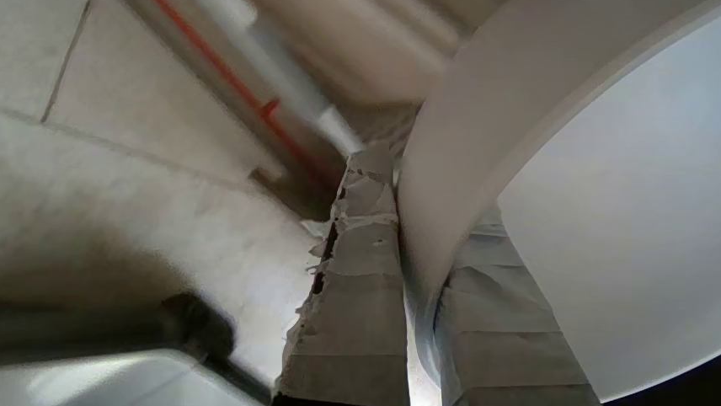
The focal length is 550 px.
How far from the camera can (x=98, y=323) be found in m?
0.422

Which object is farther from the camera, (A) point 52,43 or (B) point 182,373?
(A) point 52,43

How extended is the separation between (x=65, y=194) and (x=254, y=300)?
10.40 inches

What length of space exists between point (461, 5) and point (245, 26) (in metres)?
0.146

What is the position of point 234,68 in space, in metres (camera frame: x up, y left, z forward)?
(0.134, 0.124, 0.542)

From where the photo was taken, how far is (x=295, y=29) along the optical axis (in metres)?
0.383

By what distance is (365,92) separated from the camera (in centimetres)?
42.0

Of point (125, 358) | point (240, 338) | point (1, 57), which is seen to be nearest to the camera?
point (125, 358)

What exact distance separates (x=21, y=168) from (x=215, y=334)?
253 mm

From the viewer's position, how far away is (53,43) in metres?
0.521

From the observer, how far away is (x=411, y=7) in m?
0.255

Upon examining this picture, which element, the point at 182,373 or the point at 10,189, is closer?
the point at 182,373

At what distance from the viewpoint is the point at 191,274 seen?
2.171 ft

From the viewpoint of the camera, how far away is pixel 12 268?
0.563m

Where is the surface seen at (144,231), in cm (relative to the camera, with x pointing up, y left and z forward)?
(-3.1, 24.3, 61.8)

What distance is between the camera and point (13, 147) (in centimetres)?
53.0

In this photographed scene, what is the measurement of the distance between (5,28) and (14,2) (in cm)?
2.5

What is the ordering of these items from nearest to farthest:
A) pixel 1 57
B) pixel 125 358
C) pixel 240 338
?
pixel 125 358
pixel 1 57
pixel 240 338

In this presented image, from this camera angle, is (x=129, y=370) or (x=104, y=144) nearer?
(x=129, y=370)

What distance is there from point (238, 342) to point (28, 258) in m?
0.275

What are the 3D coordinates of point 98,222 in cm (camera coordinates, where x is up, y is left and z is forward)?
(-2.1, 28.2, 59.1)

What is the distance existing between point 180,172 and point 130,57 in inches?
5.25

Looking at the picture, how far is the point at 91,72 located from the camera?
54.4cm
